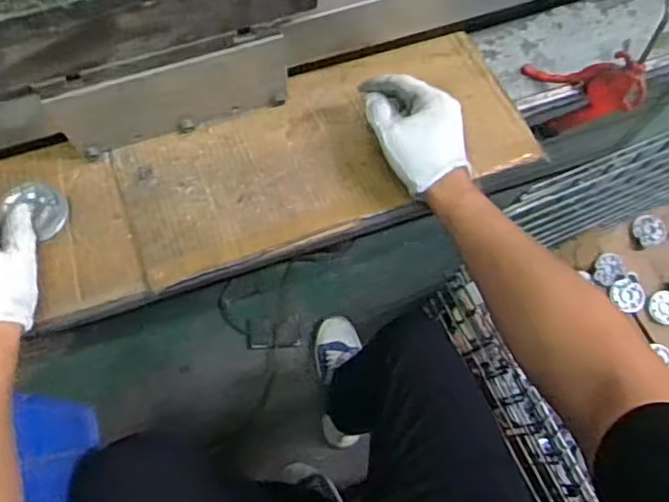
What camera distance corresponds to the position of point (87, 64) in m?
0.498

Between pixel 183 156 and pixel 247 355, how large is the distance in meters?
0.761

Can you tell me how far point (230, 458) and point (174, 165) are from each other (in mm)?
712

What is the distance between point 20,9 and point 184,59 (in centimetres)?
13.6

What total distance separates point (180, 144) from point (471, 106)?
0.980 feet

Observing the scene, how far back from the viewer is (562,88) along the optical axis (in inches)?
26.25

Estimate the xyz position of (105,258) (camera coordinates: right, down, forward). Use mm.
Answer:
(-208, 7, 569)

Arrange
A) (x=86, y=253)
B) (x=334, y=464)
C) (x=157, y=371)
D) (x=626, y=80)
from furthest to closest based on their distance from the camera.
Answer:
(x=157, y=371)
(x=334, y=464)
(x=626, y=80)
(x=86, y=253)

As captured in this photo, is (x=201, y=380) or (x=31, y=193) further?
(x=201, y=380)

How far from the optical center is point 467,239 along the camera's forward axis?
526 mm

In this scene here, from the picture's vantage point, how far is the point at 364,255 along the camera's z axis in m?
1.337

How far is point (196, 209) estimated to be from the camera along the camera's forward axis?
58.0 cm

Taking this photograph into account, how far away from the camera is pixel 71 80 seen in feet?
1.674

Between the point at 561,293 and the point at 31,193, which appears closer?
the point at 561,293

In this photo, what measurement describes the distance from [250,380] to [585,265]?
71.9 cm

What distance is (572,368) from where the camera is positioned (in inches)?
18.54

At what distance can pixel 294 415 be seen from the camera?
122.5 centimetres

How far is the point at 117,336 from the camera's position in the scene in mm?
1268

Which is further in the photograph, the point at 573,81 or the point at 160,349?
the point at 160,349

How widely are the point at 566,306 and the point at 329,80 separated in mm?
336

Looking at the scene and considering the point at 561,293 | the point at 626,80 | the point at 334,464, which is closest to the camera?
the point at 561,293

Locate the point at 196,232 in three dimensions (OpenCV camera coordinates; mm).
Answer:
(-125, -16, 568)

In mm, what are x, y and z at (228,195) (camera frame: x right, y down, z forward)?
(-100, -52, 586)
